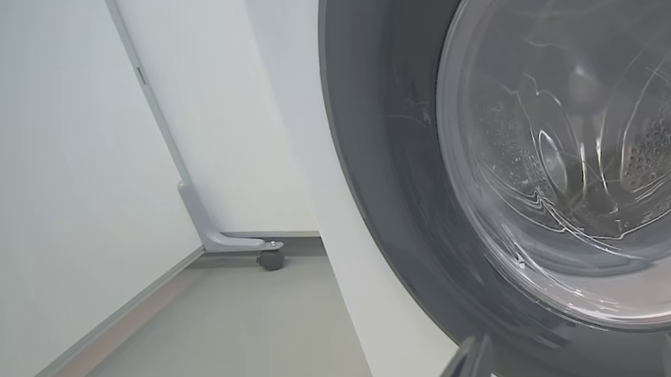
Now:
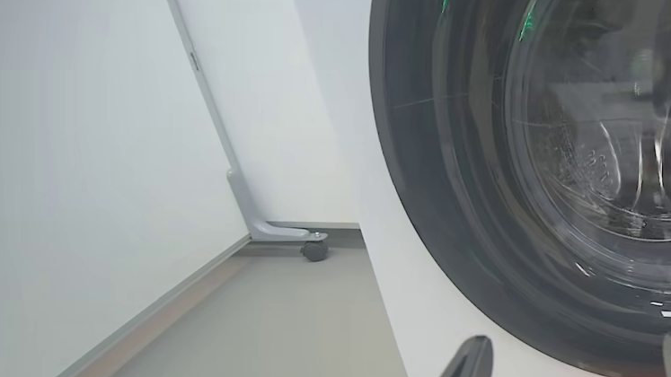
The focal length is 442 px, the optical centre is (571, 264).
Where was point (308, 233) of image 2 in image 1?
[264, 243]
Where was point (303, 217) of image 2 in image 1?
[258, 227]
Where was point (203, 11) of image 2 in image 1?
[149, 25]
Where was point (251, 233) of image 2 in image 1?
[204, 245]
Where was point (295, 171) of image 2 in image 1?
[248, 182]
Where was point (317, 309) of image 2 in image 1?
[277, 317]
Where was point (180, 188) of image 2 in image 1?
[131, 203]
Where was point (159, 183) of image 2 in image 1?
[109, 198]
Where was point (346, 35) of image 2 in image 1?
[302, 62]
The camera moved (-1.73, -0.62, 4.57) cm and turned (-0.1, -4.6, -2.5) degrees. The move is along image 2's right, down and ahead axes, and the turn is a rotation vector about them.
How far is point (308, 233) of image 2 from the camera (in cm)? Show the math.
Match in image 1: (264, 243)
Lens distortion: small
Without the rotation = (264, 243) rotated by (0.1, 4.6, 2.5) degrees = (315, 231)
Parallax in x = 315 - 308 = 7 px, too small to triangulate
Depth ~ 88.3 cm
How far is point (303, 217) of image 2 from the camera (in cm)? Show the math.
Match in image 1: (258, 227)
Lens distortion: too large to triangulate
Depth ~ 87.7 cm
